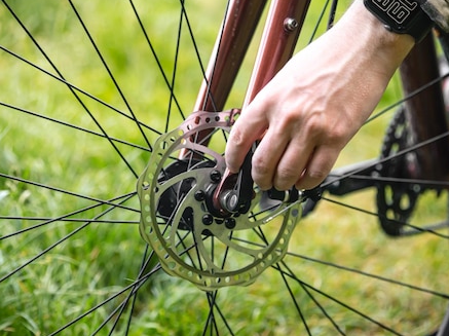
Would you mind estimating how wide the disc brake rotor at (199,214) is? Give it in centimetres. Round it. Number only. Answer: 15
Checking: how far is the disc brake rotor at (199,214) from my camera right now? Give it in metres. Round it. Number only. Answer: 1.10
